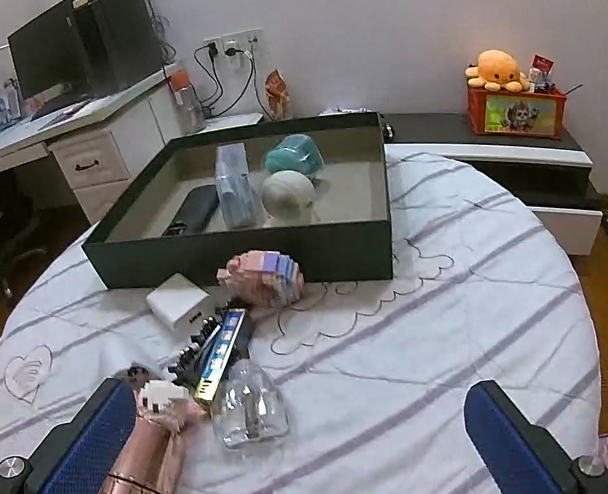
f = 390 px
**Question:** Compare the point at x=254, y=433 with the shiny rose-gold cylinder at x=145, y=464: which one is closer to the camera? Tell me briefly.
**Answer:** Going with the shiny rose-gold cylinder at x=145, y=464.

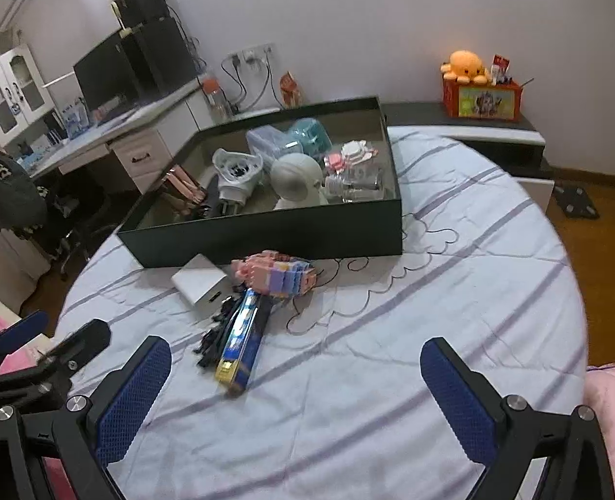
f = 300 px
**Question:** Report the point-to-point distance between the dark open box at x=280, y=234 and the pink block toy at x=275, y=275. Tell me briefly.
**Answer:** About 4.5 cm.

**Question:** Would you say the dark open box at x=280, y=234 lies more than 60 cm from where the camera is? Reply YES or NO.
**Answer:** NO.

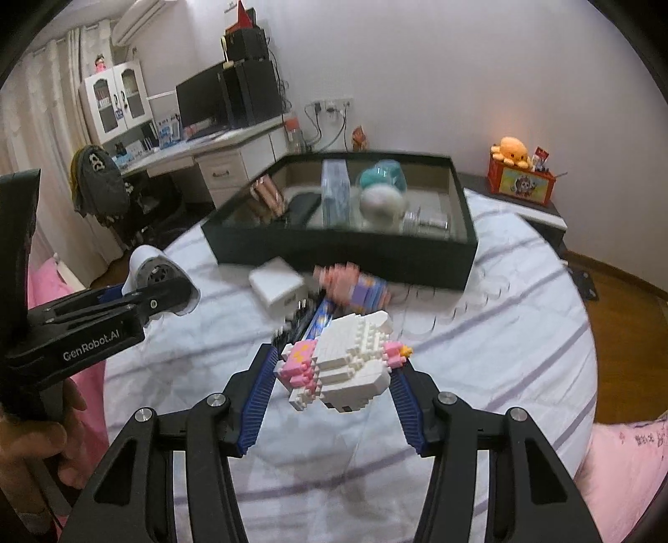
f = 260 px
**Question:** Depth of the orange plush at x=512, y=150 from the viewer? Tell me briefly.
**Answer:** Estimated at 79.8 cm.

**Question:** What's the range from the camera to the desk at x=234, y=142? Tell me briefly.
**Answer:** Close to 95.9 cm.

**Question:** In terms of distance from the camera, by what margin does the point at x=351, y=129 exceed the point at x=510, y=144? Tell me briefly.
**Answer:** Something like 44.2 cm.

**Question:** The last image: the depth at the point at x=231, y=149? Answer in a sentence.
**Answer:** The camera is 98.4 cm from the point at x=231, y=149.

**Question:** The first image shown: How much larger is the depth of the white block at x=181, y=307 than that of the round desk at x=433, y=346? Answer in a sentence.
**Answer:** The white block at x=181, y=307 is 4.8 cm farther back.

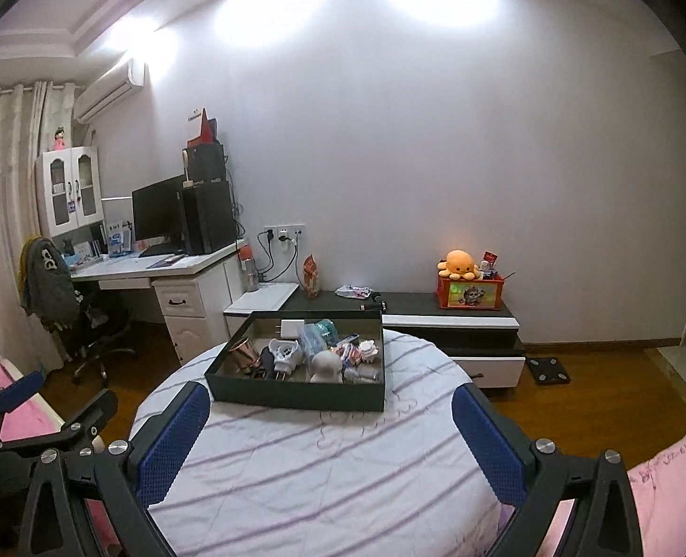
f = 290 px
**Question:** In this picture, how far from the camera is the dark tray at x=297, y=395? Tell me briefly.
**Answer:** 39.1 cm or so.

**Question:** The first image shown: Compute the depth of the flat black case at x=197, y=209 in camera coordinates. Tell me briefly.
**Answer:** 42.0 cm from the camera.

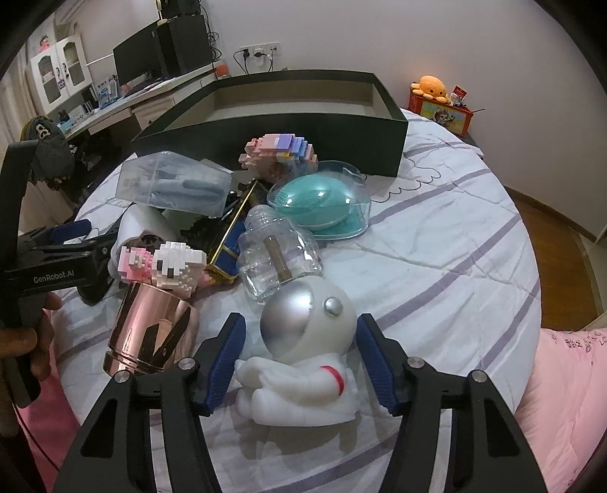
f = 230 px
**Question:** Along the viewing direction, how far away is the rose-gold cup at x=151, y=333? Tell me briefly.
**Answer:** About 9.1 cm from the camera.

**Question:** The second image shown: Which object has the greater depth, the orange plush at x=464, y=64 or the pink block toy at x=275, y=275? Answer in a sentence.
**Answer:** The orange plush, it's more distant.

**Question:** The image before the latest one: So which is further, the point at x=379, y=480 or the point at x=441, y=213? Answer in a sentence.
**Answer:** The point at x=441, y=213 is the farther one.

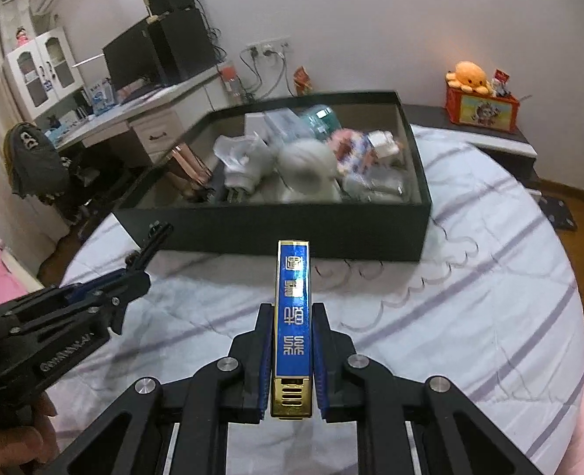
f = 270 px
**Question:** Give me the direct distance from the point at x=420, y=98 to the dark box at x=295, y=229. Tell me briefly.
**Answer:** 129.9 cm or so.

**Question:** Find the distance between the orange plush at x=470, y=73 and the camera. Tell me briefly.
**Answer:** Approximately 75.6 cm.

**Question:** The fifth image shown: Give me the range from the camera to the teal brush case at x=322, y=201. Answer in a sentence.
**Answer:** It's roughly 14.7 cm from the lens.

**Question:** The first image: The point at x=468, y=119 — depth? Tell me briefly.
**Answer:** Estimated at 129.8 cm.

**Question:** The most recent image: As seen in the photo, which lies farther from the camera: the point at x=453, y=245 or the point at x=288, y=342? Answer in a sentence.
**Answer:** The point at x=453, y=245 is deeper.

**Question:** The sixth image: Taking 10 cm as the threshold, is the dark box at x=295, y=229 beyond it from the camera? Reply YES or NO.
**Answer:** YES.

